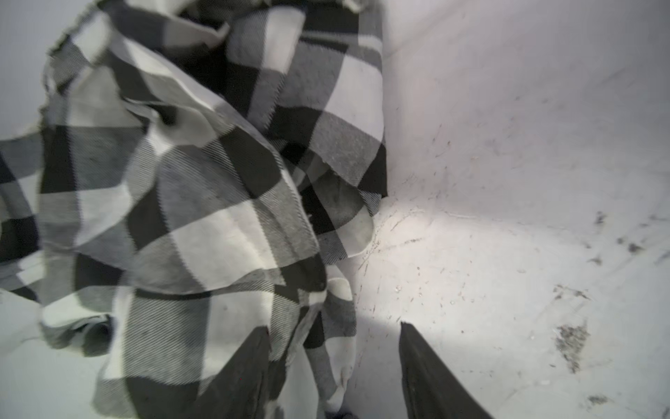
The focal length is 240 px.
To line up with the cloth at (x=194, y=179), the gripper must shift left.
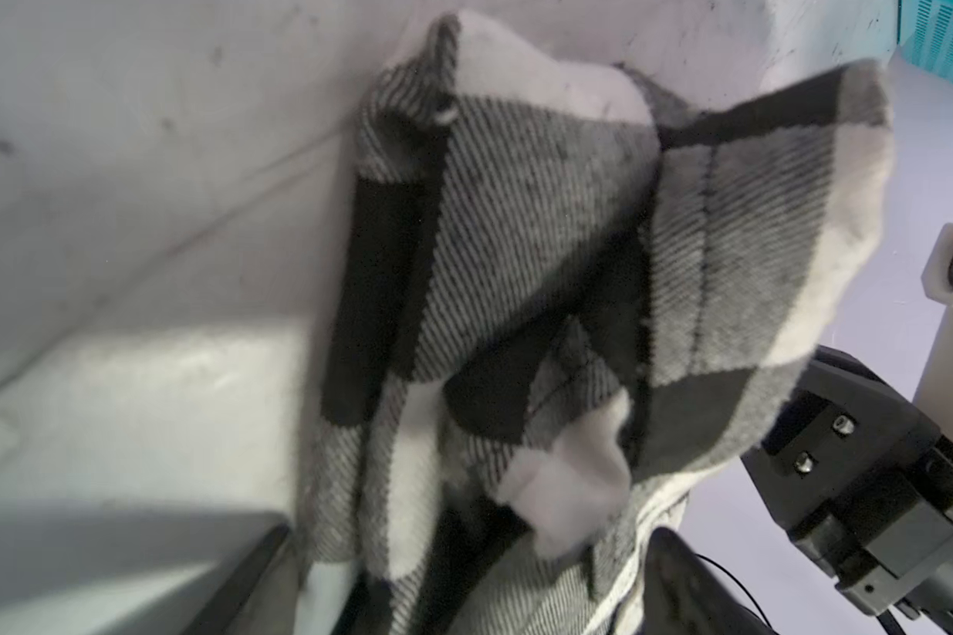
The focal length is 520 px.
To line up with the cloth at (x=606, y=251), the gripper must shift right.
